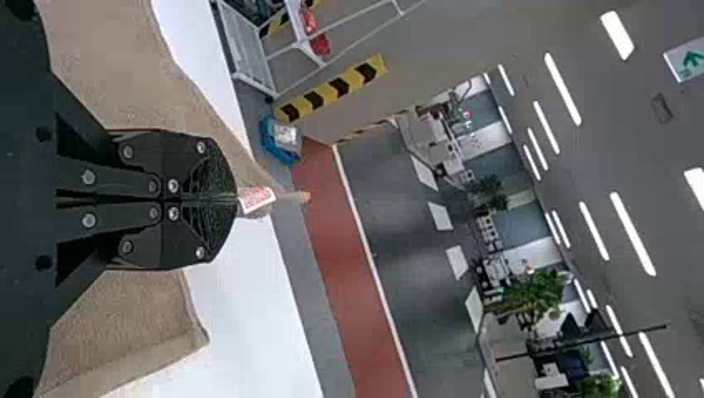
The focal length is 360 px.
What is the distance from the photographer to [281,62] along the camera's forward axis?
7.811 ft

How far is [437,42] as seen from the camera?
2061 millimetres

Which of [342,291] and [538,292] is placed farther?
[538,292]

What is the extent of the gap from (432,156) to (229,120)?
7.755 metres

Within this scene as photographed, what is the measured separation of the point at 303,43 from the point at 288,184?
2.714ft

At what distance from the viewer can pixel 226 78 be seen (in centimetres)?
53.2

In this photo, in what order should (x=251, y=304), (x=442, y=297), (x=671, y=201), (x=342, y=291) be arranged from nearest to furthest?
(x=251, y=304) → (x=342, y=291) → (x=671, y=201) → (x=442, y=297)

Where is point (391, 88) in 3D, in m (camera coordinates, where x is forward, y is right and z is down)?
(2.402, 0.224, -0.726)

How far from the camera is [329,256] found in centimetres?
245.3

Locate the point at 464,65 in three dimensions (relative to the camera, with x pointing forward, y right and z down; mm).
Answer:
(2427, 721, -893)

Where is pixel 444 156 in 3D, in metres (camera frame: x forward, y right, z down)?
(8.216, 1.976, -0.930)

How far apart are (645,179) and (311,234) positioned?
13.121ft

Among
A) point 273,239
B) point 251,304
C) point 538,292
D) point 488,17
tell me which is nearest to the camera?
point 251,304

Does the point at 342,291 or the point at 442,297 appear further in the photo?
the point at 442,297

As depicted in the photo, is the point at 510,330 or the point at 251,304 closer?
the point at 251,304

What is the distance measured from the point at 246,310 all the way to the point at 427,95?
2546 mm

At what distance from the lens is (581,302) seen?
10948 mm

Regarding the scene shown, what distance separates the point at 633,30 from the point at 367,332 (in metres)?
3.393

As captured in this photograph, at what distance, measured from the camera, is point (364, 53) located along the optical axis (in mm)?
2166

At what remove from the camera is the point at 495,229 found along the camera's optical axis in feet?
42.811

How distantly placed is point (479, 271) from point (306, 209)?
24.715ft

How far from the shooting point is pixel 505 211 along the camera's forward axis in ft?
42.578

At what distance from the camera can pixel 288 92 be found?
233.9 cm
